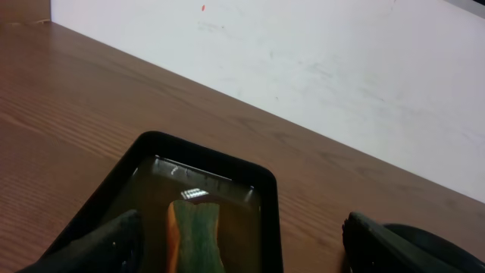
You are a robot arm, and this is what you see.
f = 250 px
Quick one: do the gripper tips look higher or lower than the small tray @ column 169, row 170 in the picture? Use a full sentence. In the picture, the gripper tips appear lower than the small tray @ column 169, row 170.
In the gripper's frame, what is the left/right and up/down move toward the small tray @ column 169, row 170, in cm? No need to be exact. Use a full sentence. Aligning the claw with the small tray @ column 169, row 170 in the end effector's frame takes 10 centimetres left and 11 centimetres down.
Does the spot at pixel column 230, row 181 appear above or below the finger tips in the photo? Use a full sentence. In the photo, the spot at pixel column 230, row 181 is above the finger tips.
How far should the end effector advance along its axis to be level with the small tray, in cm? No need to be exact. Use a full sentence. In the gripper's forward direction, the gap from the tips to the small tray measures 21 centimetres.
